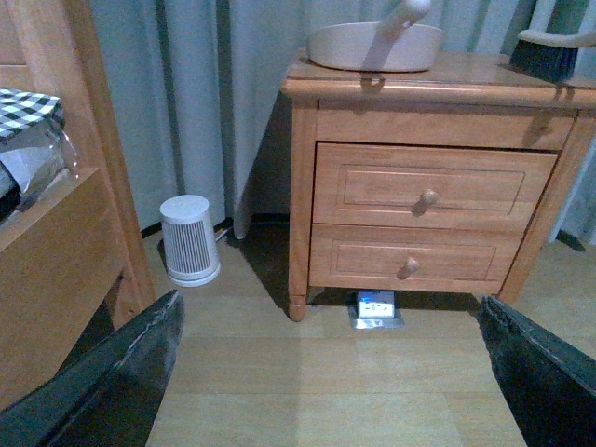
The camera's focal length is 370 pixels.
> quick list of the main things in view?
drawer unit, white basin, ribbed cylinder, curtains, checkered cloth
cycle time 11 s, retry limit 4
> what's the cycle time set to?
11 s
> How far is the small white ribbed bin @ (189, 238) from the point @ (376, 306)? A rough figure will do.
approximately 44 cm
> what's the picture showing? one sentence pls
A room with a wooden drawer unit against blue-grey curtains, a white ribbed cylinder on the floor, and dark gripper fingers in the foreground.
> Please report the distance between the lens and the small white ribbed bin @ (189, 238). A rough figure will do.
approximately 83 cm
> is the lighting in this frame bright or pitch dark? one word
Bright
